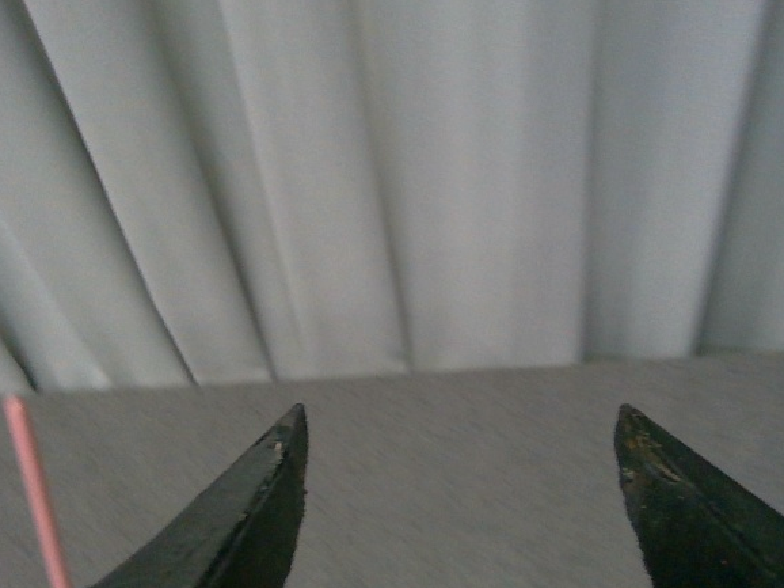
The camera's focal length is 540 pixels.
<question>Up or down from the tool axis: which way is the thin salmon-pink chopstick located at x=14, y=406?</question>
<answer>down</answer>
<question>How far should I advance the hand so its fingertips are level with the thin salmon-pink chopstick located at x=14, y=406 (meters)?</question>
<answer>0.110 m</answer>
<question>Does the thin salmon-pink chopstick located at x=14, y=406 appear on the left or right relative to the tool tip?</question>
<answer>left</answer>
